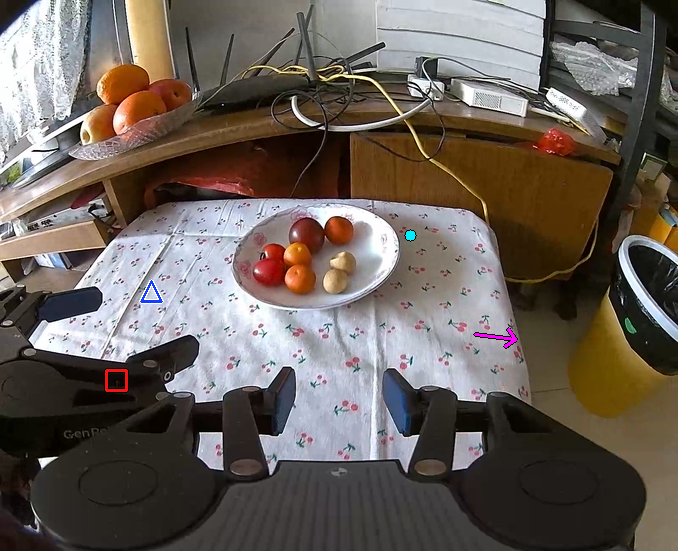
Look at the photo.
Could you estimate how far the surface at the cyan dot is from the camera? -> 384 millimeters
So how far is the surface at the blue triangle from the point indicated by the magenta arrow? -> 416 millimeters
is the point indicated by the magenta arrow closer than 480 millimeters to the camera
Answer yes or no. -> Yes
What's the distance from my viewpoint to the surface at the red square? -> 102 millimeters
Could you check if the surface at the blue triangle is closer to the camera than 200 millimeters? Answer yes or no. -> No
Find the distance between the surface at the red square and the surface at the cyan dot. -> 352 millimeters
